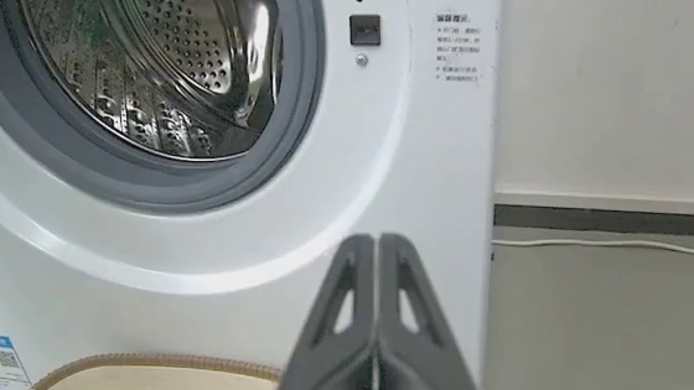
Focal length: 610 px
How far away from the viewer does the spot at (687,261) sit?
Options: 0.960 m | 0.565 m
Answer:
0.960 m
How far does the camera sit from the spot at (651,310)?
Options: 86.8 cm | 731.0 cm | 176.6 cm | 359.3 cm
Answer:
86.8 cm
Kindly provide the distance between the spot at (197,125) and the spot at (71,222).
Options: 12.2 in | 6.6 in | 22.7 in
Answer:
12.2 in
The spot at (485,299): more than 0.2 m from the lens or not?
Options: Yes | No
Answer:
Yes
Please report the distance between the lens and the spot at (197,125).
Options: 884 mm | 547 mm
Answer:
884 mm
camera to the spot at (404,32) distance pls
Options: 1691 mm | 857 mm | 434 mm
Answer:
434 mm
